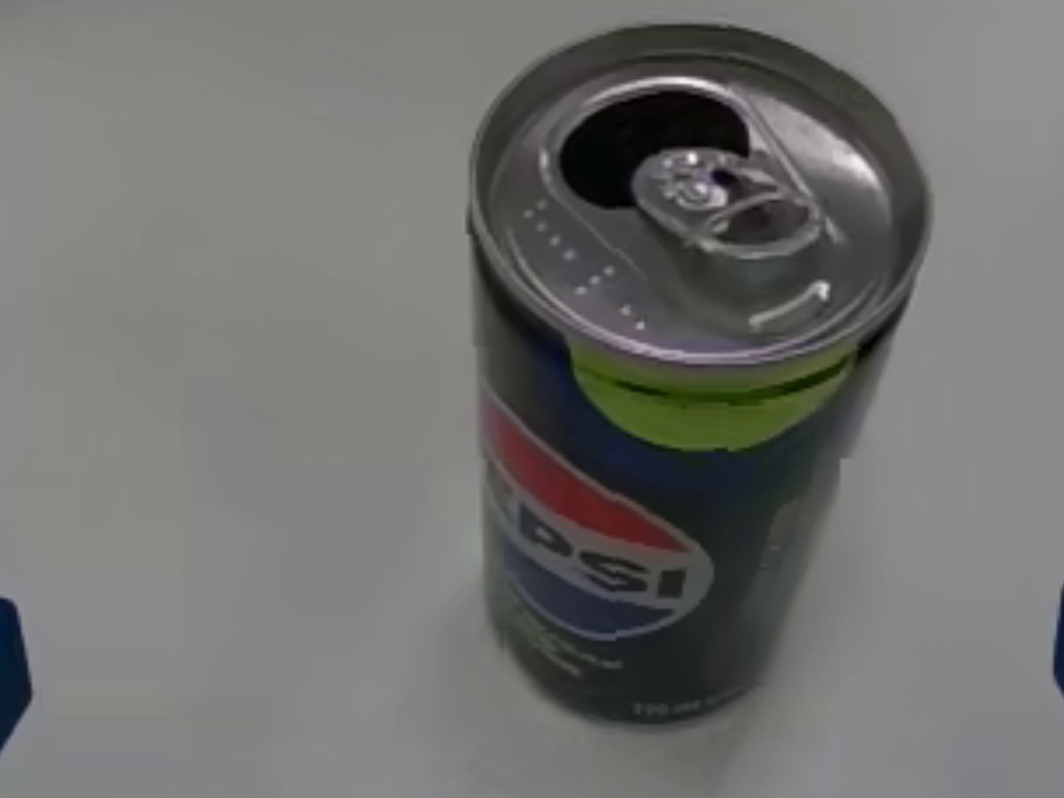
Query: What gripper opening do I need for the can? (in inches)
Result: 1.9 inches
Query: depth from camera for the can
(in inches)
Result: 5.8 inches
